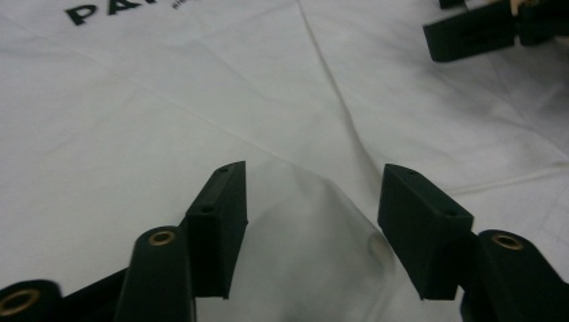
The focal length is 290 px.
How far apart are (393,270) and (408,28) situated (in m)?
0.17

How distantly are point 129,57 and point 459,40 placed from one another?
0.19 m

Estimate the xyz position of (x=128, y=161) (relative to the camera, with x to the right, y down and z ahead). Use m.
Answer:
(-0.072, 0.000, 0.134)

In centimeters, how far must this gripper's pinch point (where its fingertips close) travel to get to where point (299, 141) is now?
3.7

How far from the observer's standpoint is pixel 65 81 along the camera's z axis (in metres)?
0.16

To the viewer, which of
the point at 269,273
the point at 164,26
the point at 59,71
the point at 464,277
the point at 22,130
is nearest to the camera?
the point at 464,277

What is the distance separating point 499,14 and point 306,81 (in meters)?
0.10

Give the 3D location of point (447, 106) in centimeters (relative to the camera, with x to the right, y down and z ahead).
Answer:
(9.3, -3.1, 16.5)

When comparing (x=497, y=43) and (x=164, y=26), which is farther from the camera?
(x=164, y=26)

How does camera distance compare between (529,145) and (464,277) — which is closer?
(464,277)

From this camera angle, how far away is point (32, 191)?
0.404 ft

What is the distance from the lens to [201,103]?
0.16 m

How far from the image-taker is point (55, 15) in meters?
0.19

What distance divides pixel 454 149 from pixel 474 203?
30mm

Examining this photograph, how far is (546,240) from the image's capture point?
0.406 feet

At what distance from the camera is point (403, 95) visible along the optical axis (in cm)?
16.7

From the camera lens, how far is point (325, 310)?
4.14 inches

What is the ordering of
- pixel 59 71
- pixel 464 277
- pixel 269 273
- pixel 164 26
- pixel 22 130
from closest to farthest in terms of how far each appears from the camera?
pixel 464 277 → pixel 269 273 → pixel 22 130 → pixel 59 71 → pixel 164 26

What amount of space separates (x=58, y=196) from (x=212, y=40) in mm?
122

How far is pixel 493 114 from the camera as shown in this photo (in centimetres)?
16.3

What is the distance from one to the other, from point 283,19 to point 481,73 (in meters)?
0.13

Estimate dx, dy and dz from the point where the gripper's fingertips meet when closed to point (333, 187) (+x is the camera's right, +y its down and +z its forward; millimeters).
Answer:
(13, 4, 19)

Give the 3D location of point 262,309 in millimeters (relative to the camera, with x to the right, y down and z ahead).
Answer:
(-8, 53, 104)

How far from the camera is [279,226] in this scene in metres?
0.12

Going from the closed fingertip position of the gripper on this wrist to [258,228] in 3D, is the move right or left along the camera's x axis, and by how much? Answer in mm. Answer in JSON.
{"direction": "left", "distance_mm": 20}

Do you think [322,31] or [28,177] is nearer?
[28,177]

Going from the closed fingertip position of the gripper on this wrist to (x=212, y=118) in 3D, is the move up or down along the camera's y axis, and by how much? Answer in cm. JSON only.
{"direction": "up", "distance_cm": 2.9}
